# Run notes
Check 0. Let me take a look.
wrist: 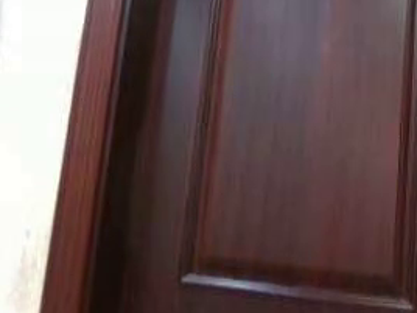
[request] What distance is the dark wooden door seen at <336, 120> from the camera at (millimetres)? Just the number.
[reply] 979
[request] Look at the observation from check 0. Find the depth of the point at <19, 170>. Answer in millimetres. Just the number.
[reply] 1044
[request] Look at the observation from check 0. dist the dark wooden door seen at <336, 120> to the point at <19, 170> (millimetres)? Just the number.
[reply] 598
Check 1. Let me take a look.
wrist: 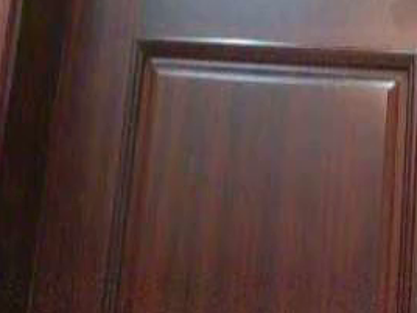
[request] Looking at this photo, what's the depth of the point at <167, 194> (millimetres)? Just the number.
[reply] 803
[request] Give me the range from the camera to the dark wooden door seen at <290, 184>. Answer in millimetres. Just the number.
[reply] 745
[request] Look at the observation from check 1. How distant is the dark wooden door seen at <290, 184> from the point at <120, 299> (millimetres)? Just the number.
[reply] 283
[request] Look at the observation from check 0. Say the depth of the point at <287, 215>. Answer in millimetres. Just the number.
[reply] 970
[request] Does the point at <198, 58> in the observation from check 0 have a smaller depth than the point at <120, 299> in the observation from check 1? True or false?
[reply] False
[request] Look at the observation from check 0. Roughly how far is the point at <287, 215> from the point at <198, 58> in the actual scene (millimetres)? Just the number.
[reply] 313
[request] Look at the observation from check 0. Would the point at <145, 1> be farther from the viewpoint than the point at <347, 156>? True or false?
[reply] True
